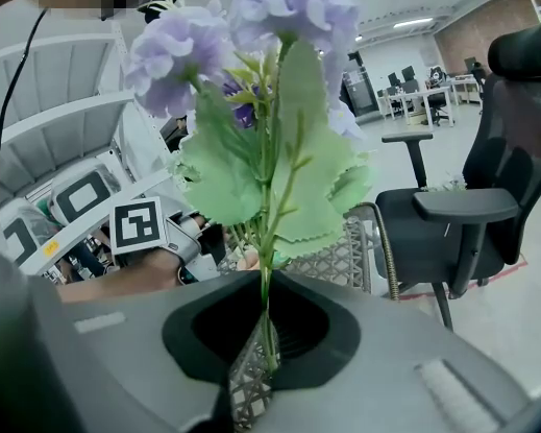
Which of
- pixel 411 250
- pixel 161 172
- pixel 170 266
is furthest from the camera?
pixel 161 172

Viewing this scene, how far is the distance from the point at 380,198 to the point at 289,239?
0.824m

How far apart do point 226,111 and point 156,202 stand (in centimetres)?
15.8

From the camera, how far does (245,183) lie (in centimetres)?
9.3

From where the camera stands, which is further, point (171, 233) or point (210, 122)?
point (171, 233)

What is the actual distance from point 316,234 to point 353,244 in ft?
1.117

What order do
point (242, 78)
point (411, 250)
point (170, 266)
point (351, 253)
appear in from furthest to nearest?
point (411, 250), point (351, 253), point (170, 266), point (242, 78)

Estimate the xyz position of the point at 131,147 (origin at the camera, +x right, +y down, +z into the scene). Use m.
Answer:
(-0.941, -0.431, 0.786)

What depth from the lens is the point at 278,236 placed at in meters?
0.098

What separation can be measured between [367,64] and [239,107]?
5.857 m

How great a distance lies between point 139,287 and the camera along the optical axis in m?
0.160

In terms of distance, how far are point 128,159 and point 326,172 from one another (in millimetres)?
1321

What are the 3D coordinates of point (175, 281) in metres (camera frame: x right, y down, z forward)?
(-0.122, 0.087, 0.184)

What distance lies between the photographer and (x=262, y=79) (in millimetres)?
75

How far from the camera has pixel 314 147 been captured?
7.7 centimetres

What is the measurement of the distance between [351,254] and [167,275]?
0.369m

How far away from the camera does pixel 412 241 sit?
17.73 inches

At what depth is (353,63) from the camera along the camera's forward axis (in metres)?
3.055

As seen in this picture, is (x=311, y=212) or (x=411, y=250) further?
(x=411, y=250)

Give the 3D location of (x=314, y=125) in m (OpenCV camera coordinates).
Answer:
(0.023, -0.047, 0.072)

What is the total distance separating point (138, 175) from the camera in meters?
0.911

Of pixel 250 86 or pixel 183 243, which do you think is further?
pixel 183 243

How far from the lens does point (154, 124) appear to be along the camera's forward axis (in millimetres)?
562
